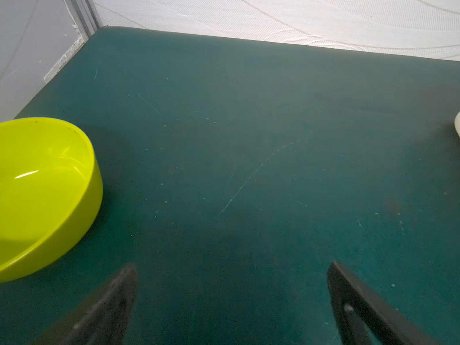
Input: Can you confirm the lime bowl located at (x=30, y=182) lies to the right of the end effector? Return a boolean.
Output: false
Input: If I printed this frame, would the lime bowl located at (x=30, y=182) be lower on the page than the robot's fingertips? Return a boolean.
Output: False.
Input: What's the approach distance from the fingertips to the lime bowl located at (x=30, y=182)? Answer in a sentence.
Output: The approach depth from the fingertips to the lime bowl located at (x=30, y=182) is about 0.089 meters.
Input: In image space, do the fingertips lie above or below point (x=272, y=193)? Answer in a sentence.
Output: The fingertips appear below point (x=272, y=193) in the picture.
